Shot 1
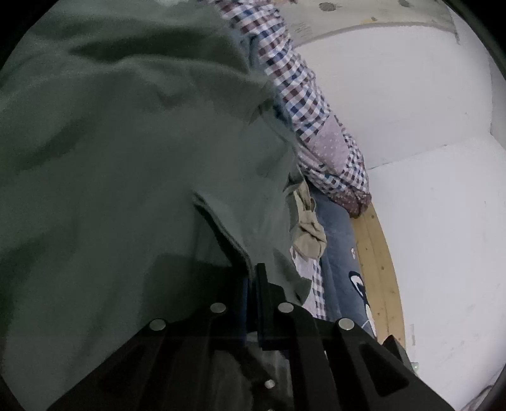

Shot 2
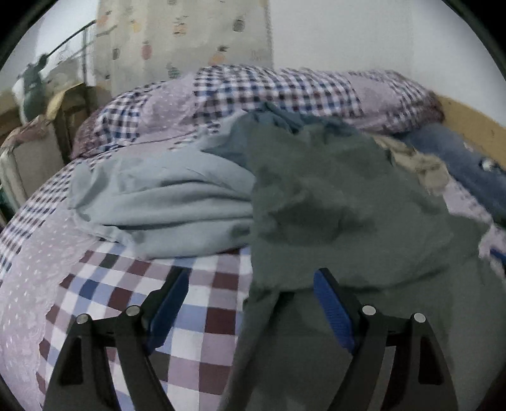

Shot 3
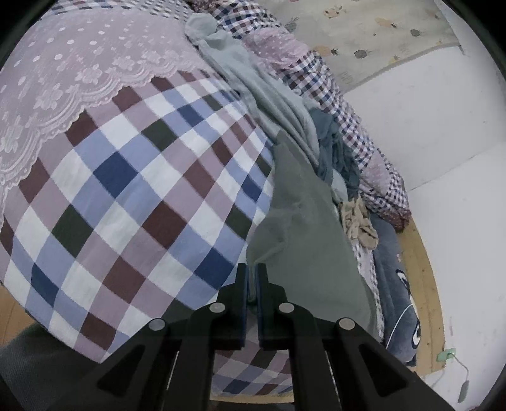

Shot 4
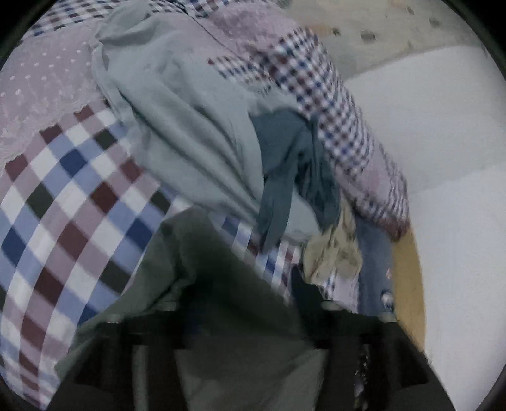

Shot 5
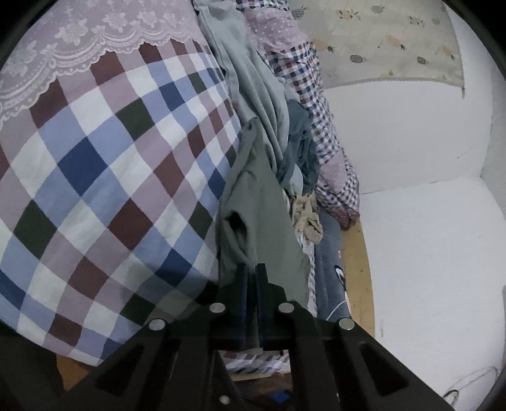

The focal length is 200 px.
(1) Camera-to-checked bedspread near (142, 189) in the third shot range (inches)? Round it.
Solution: Around 5 in.
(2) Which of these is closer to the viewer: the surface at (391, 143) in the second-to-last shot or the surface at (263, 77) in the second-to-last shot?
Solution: The surface at (263, 77) in the second-to-last shot, it seems.
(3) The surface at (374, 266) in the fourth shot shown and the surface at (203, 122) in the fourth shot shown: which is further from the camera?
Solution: Farther: the surface at (374, 266) in the fourth shot shown
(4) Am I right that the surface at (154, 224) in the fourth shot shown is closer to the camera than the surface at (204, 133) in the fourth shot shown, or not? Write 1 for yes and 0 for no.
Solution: 1
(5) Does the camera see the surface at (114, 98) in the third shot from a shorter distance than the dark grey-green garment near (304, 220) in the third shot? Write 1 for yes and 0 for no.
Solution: 1
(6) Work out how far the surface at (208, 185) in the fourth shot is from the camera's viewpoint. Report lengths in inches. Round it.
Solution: Around 9 in.
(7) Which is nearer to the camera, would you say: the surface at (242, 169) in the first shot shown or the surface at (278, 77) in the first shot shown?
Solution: It's the surface at (242, 169) in the first shot shown.
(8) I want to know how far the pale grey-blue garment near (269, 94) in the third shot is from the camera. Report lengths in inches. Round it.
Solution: Around 12 in.
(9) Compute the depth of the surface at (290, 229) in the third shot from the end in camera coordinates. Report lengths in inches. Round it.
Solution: Close to 8 in.
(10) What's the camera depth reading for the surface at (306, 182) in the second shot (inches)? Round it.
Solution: 8 in.
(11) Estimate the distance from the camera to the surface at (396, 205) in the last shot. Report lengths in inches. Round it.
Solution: That's 57 in.
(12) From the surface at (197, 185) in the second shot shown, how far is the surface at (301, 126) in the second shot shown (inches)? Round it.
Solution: My estimate is 9 in.
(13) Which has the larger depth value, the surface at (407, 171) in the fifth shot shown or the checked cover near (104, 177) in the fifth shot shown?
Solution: I think the surface at (407, 171) in the fifth shot shown.
